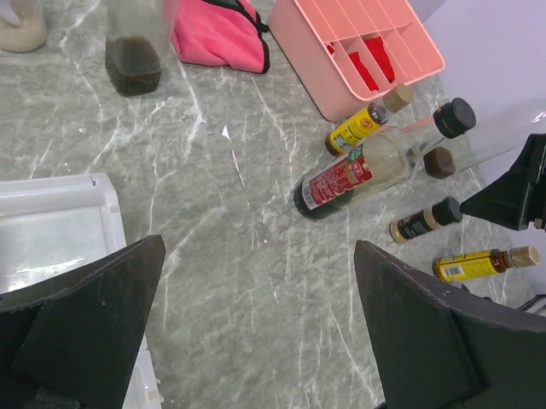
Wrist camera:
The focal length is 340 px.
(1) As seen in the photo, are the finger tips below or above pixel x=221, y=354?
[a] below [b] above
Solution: [b] above
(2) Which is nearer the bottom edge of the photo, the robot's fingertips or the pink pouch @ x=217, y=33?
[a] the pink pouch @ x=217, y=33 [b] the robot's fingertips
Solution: [b] the robot's fingertips
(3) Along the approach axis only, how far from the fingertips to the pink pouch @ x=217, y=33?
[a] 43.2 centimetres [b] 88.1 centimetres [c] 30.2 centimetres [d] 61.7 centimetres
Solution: [a] 43.2 centimetres
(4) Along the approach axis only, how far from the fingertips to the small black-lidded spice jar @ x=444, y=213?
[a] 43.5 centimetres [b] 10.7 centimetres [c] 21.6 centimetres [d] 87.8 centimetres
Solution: [c] 21.6 centimetres
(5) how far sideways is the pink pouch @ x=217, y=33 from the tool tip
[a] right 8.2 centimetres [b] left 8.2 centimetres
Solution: [b] left 8.2 centimetres
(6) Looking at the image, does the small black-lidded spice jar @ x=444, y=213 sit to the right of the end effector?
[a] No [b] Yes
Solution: [b] Yes
